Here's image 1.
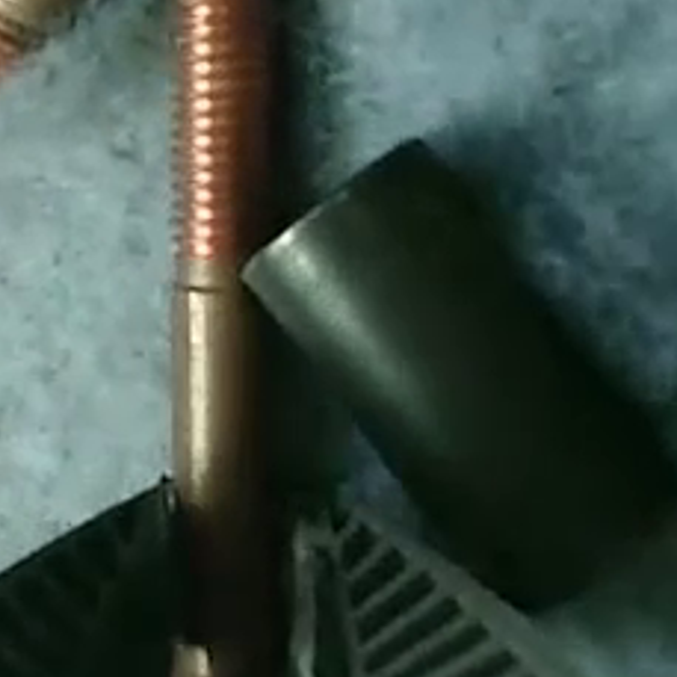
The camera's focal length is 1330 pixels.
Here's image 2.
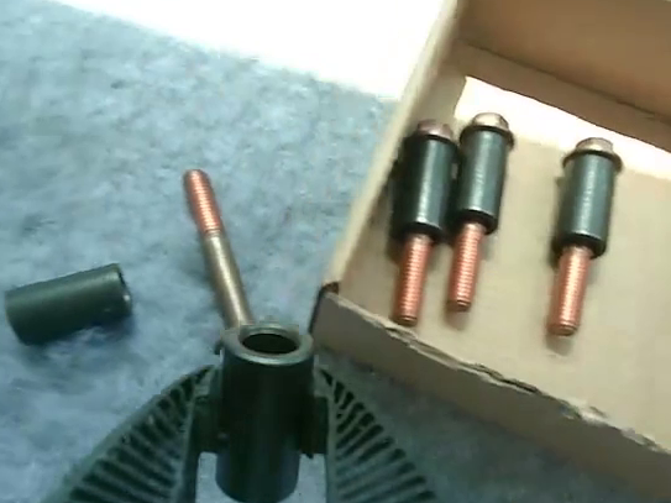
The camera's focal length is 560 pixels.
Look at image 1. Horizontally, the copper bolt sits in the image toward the left.
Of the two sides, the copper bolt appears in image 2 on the right.
